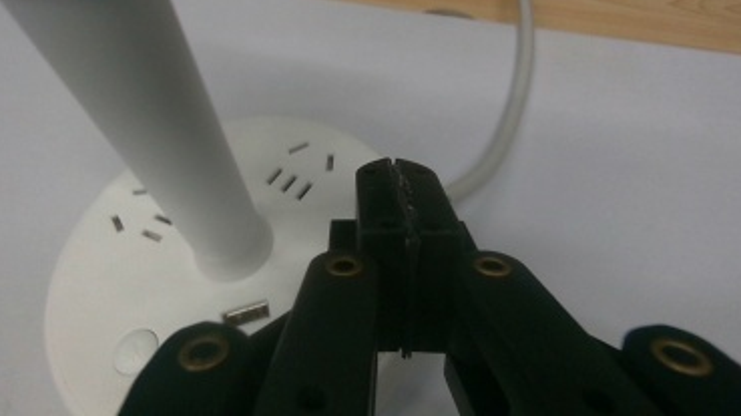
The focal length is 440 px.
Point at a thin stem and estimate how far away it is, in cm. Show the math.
Position in the image: (153, 85)
Edges: (88, 115), (186, 41)
Size in pixels = sqrt((186 - 88)^2 + (115 - 41)^2) = 123 px
True size: about 2.3 cm
Depth = focal length * true size / size in pixels = 440 * 2.3 / 123 = 8.2 cm
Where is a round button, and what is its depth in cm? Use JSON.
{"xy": [139, 348], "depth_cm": 11.8}
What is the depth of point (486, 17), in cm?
28.8
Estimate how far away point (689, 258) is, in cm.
15.5
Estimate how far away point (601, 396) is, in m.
0.048
